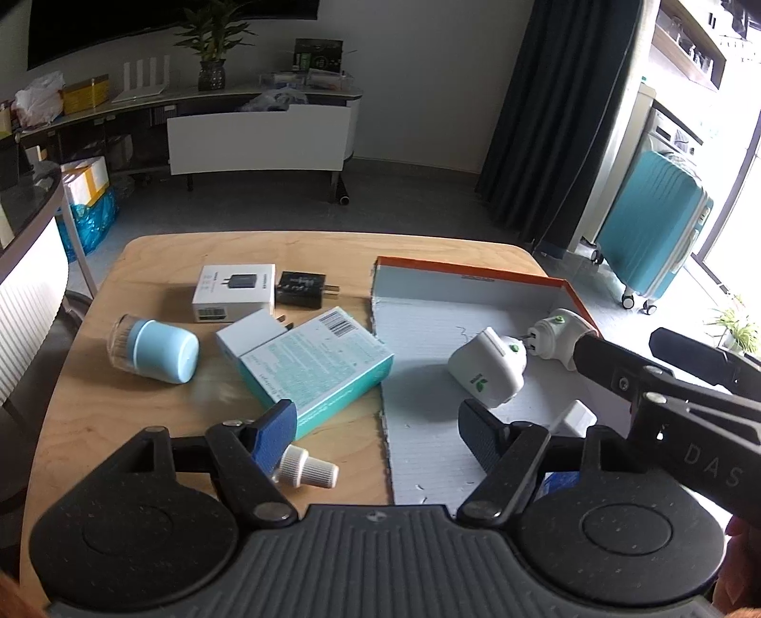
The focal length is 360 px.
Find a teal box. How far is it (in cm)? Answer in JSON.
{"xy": [316, 369], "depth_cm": 23.7}
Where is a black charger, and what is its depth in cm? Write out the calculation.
Location: (302, 289)
Edge pixels: (276, 287), (338, 293)
Apparent size = sqrt((338 - 276)**2 + (293 - 287)**2) = 62 px
Actual size ~ 5.7 cm
Depth = focal length * actual size / apparent size = 360 * 5.7 / 62 = 33.1 cm
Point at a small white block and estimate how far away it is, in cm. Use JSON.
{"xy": [576, 417], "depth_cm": 22.4}
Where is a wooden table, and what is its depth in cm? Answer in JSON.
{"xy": [142, 389], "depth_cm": 22.7}
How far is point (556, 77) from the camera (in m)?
0.913
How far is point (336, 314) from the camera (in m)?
0.277
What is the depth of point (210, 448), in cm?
8.1
